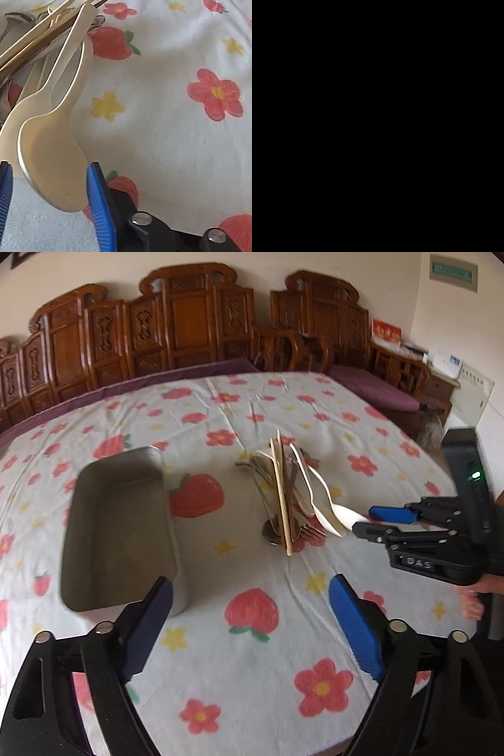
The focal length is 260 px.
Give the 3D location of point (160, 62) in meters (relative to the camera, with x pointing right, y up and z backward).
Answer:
(0.032, 0.055, -0.221)

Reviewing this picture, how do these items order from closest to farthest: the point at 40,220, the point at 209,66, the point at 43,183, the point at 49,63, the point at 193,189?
the point at 43,183 → the point at 40,220 → the point at 193,189 → the point at 49,63 → the point at 209,66

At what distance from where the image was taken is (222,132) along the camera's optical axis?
0.190 m

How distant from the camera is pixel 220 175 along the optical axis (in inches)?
6.70

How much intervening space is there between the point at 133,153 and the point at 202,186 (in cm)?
5.3

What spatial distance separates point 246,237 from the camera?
0.149m

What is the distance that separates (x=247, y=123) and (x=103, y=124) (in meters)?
0.123

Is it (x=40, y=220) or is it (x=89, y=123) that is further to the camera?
(x=89, y=123)

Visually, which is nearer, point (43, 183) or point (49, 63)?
point (43, 183)

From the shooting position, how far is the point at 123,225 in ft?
0.262

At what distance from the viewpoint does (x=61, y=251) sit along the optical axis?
127 millimetres

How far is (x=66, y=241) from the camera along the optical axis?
131mm

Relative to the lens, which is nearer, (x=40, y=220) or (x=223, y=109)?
(x=40, y=220)

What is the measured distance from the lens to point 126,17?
252mm

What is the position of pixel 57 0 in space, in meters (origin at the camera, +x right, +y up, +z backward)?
(-0.072, 0.142, -0.256)

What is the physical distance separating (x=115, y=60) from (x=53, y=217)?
13.6 cm

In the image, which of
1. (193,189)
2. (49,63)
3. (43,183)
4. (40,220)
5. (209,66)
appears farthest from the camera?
(209,66)

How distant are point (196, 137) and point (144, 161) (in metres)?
0.045

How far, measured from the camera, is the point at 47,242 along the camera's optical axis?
5.02 inches

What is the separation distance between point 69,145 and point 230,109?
0.459 feet

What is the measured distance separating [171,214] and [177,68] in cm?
12.5

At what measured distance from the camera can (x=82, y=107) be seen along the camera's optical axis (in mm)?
181

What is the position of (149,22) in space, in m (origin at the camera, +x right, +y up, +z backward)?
(0.030, 0.106, -0.254)
